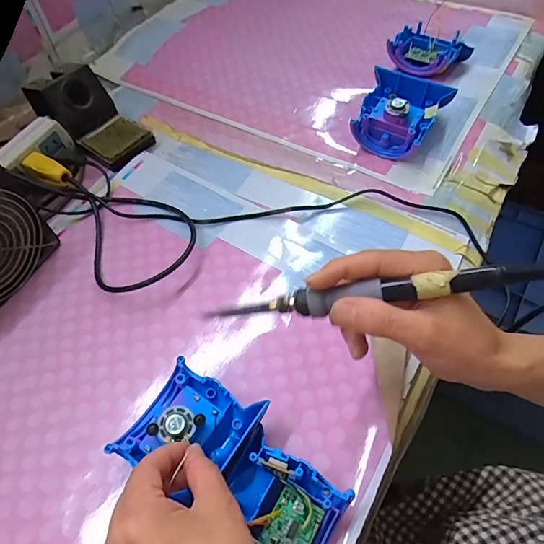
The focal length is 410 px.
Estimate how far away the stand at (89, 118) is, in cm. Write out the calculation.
Opposite edges: (38, 79), (122, 167)
Actual size ≈ 14.9 cm
Apparent size = √((122 - 38)² + (167 - 79)²) = 122 px
Depth = focal length · actual size / apparent size = 410 · 14.9 / 122 = 50.1 cm
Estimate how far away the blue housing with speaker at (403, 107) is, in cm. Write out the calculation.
Opposite edges: (417, 77), (380, 157)
Actual size ≈ 10.1 cm
Apparent size = √((417 - 380)² + (157 - 77)²) = 88 px
Depth = focal length · actual size / apparent size = 410 · 10.1 / 88 = 47.1 cm
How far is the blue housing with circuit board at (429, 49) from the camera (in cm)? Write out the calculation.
Opposite edges: (386, 49), (473, 49)
Actual size ≈ 11.1 cm
Apparent size = 473 - 386 = 87 px
Depth = focal length · actual size / apparent size = 410 · 11.1 / 87 = 52.3 cm
